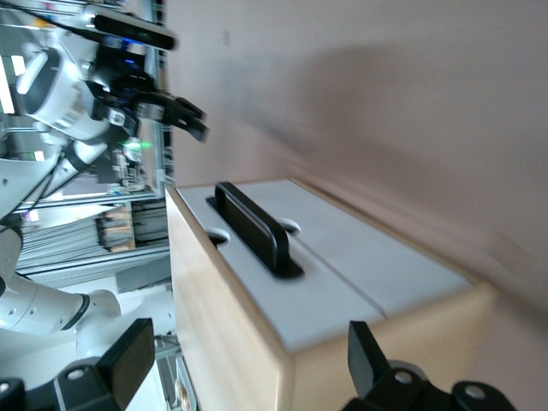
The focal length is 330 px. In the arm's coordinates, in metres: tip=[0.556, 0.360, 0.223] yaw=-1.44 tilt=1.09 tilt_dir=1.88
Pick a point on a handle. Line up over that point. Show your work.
Handle: pixel (261, 233)
Where the gripper would land: (505, 243)
Gap right in the picture ~ -0.126 m
Gap up in the picture ~ -0.003 m
Picture right, in the arm's axes = (cos(yaw), sin(yaw)) = (cos(-1.44), sin(-1.44)) = (0.130, -0.991)
Picture up, in the arm's axes = (-sin(yaw), cos(yaw)) = (0.991, 0.130)
Move = gap right * picture right + gap up * picture up = -0.126 * (0.130, -0.991) + (-0.003) * (0.991, 0.130) = (-0.019, 0.124) m
New position = tip + move = (0.556, 0.360) + (-0.019, 0.124) = (0.537, 0.484) m
Length of the move = sqrt((-0.019)**2 + 0.124**2) = 0.125 m
Already lined up (within 0.02 m)? 0.125 >= 0.02, so no
